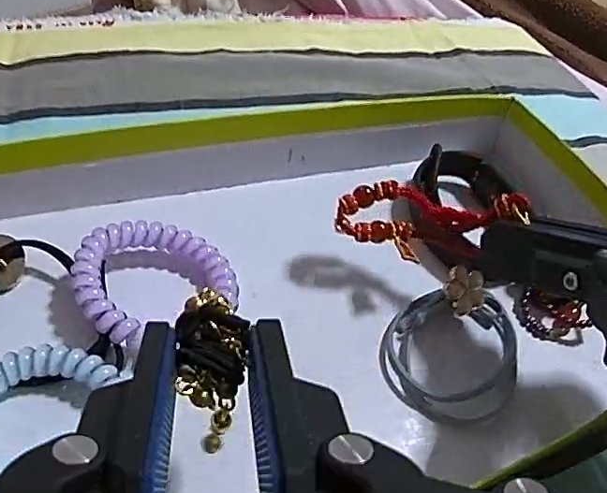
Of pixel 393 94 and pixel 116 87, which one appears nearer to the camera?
pixel 116 87

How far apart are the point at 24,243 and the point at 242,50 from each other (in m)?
0.187

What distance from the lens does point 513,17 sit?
55.7 centimetres

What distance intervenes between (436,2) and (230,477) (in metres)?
0.479

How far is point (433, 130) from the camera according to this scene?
25.9 centimetres

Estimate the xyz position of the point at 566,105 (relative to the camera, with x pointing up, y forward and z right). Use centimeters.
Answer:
(8.5, 33.8, 17.3)

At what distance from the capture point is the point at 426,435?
169mm

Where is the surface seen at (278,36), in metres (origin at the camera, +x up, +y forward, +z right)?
(0.127, 0.334, -0.013)

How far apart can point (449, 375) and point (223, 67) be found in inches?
7.88

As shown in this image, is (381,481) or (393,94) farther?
(393,94)

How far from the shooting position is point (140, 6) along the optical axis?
1.868 feet

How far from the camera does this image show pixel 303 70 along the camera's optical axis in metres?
0.309

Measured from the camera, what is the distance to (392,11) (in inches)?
19.08

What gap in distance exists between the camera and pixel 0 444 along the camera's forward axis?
0.447 ft

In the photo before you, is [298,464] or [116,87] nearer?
[298,464]

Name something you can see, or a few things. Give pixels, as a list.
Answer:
- purple coil tie (148, 270)
- red bead bracelet (391, 216)
- light-blue coil tie (20, 401)
- grey bangle (451, 359)

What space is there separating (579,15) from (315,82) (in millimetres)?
445

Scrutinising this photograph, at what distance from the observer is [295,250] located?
0.213 m
